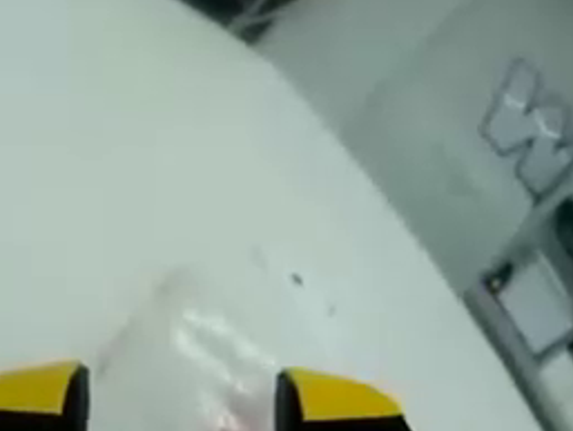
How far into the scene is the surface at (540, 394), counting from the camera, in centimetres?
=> 187.6 centimetres
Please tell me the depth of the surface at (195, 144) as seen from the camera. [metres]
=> 0.329 metres
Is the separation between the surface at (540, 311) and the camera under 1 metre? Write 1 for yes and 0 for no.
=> 0
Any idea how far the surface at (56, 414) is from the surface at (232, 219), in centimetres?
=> 22.0 centimetres
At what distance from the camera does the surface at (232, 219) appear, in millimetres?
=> 294 millimetres
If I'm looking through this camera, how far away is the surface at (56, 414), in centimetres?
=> 7.8 centimetres
